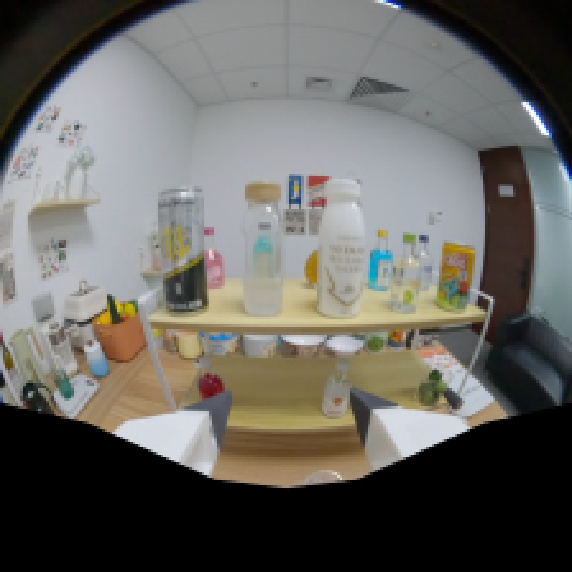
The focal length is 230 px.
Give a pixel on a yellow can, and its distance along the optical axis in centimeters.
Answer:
(455, 277), 23.3 centimeters

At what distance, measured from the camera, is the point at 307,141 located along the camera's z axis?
177.7 centimetres

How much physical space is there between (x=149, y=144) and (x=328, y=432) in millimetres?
1807

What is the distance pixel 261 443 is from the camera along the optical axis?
392 millimetres

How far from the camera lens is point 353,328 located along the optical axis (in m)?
0.227

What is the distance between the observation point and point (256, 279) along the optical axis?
23.7cm

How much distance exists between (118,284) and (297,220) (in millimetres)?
1555

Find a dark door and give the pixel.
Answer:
(522, 243)

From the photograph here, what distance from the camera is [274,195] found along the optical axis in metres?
0.219

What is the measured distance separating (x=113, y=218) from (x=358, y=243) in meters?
1.279

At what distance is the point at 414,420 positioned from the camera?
7.1 cm

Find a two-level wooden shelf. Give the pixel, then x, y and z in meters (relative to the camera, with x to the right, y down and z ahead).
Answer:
(300, 315), at (0.016, 0.031, 0.251)

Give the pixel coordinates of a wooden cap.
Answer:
(264, 190)

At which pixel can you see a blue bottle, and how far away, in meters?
[381,261], 0.331 meters

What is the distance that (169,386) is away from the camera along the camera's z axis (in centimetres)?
53.9

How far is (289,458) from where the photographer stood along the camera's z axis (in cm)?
35.3

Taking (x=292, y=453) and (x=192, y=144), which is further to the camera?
(x=192, y=144)

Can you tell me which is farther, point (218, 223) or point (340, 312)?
point (218, 223)

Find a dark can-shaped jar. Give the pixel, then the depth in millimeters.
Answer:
(185, 251), 220 millimeters

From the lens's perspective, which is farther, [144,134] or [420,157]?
[420,157]

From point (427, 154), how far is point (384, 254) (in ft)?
8.087

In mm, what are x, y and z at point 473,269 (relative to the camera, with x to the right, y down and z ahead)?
(256, -25, 221)

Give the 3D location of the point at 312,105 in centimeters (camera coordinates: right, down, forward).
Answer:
(26.8, -182.6, 166.0)
